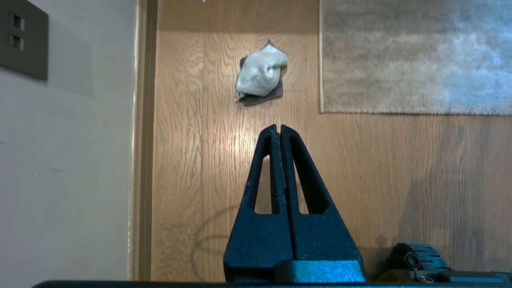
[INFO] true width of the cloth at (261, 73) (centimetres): 9
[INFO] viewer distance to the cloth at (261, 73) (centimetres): 53
